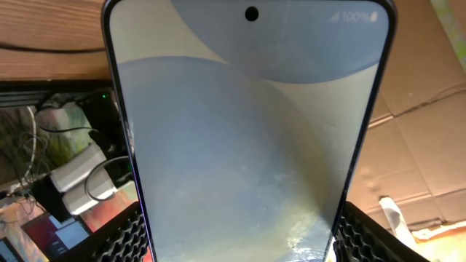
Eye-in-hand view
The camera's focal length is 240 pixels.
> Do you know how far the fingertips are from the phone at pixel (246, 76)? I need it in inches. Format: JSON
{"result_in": 2.3}
